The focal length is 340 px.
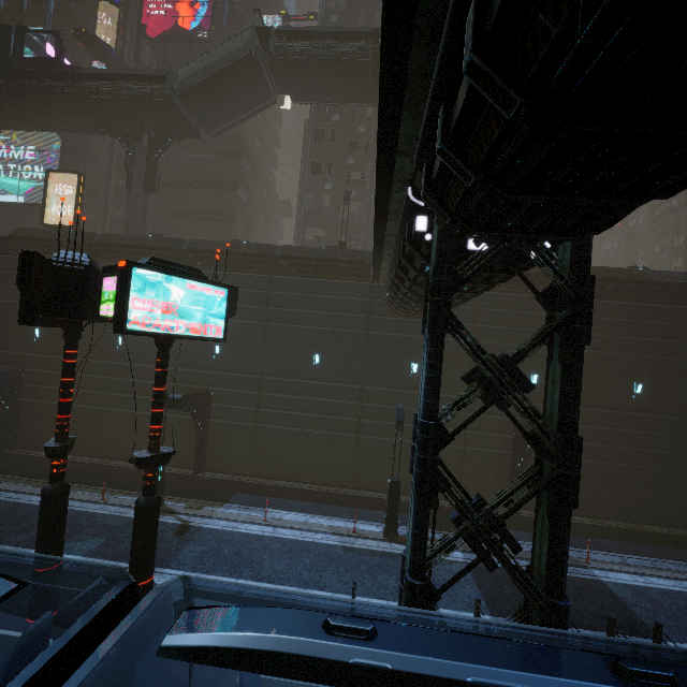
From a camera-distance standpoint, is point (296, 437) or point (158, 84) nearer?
point (296, 437)

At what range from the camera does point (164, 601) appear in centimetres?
439

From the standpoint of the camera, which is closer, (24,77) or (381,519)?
(381,519)

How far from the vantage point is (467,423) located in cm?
656

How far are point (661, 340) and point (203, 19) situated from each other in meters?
43.1

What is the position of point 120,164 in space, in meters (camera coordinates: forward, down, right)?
(32.66, -16.99, -21.18)

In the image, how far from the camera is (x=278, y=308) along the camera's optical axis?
66.5 feet

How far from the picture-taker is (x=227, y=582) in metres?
11.2

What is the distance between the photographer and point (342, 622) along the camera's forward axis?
3400 millimetres

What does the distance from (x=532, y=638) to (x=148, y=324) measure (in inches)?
388

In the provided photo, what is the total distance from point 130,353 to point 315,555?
16196mm

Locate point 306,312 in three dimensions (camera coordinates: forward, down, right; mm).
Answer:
(20109, -1791, -2168)

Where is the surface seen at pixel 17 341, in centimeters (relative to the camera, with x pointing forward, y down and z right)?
(2164, -10, -2052)

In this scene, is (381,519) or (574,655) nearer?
(574,655)

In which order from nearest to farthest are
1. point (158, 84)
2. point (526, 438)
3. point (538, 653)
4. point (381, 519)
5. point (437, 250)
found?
point (538, 653)
point (437, 250)
point (526, 438)
point (381, 519)
point (158, 84)

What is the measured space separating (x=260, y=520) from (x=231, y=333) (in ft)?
33.9

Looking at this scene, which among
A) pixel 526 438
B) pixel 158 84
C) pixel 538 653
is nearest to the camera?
pixel 538 653

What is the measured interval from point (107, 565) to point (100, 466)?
1020cm

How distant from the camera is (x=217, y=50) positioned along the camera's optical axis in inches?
873

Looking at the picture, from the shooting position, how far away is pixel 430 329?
6.57 meters

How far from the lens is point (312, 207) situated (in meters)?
30.3

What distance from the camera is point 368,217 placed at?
98.2 feet

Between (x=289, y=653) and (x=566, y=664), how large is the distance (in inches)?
103
